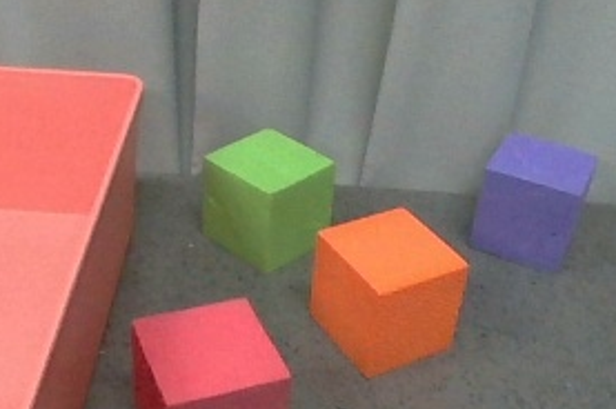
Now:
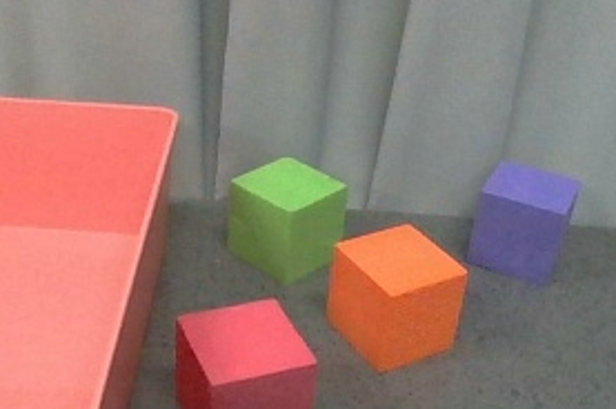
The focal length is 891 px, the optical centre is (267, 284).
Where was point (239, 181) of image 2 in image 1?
[213, 157]
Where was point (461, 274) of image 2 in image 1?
[460, 267]
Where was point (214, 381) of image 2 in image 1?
[171, 400]
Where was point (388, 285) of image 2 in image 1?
[376, 281]
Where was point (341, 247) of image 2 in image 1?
[325, 236]
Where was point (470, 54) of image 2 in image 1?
[475, 12]
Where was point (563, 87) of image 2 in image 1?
[580, 50]
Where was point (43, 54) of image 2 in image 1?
out of view
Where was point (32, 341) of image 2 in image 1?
out of view
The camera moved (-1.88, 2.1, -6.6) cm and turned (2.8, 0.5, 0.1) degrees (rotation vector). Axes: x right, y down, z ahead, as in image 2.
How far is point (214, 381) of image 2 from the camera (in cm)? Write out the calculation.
In image 1: (171, 400)
Lens distortion: small
With the camera's turn undone = (171, 400) rotated by (-2.8, -0.5, -0.1) degrees = (163, 445)
Shift in y = 445 - 381 = 64 px
Pixels from centre = 445 - 284 = 161 px
Depth = (focal length * move down - pixels from centre * move ahead) / shift = (891 * 2.1 - 161 * (-6.6)) / 64 = (1871.1 - (-1062.6)) / 64 = 2933.7 / 64 = 45.8 cm
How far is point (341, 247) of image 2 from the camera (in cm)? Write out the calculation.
In image 1: (325, 236)
Lens distortion: small
With the camera's turn undone = (325, 236) rotated by (-2.8, -0.5, -0.1) degrees = (317, 280)
Shift in y = 280 - 247 = 33 px
Pixels from centre = 280 - 284 = -4 px
Depth = (focal length * move down - pixels from centre * move ahead) / shift = (891 * 2.1 - (-4) * (-6.6)) / 33 = (1871.1 - 26.4) / 33 = 1844.7 / 33 = 55.9 cm
